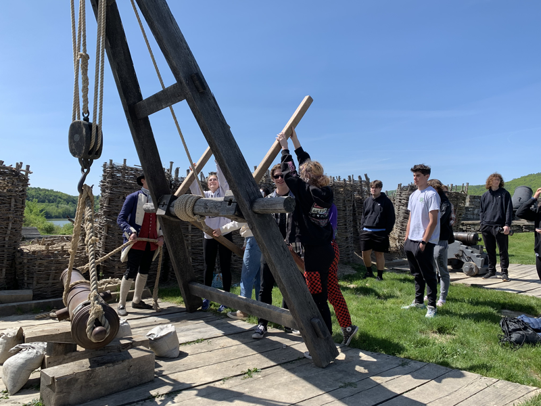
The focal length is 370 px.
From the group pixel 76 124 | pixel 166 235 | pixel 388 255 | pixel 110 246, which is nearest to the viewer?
pixel 76 124

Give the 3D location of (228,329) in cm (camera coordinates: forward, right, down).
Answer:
(381, -43, 130)

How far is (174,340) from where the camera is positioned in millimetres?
3021

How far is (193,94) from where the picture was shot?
9.39 ft

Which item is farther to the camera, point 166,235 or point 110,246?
point 110,246

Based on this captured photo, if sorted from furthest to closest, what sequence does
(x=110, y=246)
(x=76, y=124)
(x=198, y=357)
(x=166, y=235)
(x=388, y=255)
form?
(x=388, y=255), (x=110, y=246), (x=166, y=235), (x=198, y=357), (x=76, y=124)

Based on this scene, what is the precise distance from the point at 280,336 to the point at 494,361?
71.5 inches

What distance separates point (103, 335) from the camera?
6.95 feet

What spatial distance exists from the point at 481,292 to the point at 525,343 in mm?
2692

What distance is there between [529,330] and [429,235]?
1.32 metres

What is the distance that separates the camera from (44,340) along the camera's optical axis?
2.35m

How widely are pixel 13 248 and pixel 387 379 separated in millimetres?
5630

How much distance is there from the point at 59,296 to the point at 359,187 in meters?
8.31

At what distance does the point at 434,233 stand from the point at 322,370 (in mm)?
2449

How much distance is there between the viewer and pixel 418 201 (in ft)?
14.9

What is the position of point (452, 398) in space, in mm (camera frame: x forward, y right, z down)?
(2320, 1136, 1225)

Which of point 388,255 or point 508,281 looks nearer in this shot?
point 508,281

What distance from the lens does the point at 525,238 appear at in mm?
15734

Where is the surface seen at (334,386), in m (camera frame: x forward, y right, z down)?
(2.53, 0.44, 1.25)

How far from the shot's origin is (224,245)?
432cm

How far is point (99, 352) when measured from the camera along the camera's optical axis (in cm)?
246

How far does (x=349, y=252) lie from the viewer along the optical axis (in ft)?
32.6

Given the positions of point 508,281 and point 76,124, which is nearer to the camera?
point 76,124
